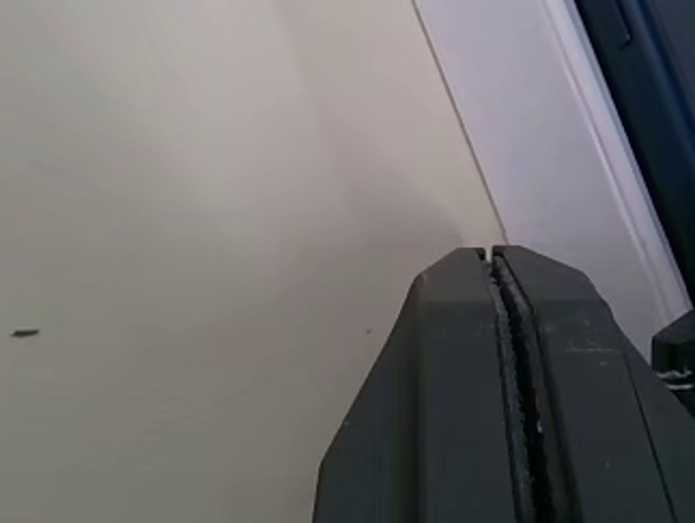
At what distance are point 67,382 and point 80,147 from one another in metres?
0.02

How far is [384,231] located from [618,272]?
3.2cm

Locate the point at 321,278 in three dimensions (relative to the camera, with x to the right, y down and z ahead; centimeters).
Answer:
(-0.3, 0.2, 10.1)

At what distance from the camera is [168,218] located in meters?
0.09

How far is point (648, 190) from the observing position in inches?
4.32

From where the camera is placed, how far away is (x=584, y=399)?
0.07m

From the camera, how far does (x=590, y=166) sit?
0.11m

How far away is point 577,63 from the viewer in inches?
4.30

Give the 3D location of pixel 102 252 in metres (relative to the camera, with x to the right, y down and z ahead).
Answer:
(-0.024, -0.001, 0.087)

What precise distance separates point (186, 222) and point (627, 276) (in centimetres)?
5.7

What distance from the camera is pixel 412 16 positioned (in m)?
0.12

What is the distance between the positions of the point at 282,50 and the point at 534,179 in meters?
0.04

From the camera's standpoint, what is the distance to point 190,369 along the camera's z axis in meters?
0.09

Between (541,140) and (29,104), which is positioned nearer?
(29,104)

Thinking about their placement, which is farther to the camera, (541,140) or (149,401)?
(541,140)

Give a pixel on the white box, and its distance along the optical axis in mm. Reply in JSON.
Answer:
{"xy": [465, 24], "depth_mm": 119}

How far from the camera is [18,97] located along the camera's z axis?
8.6cm

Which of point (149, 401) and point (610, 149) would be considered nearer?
point (149, 401)
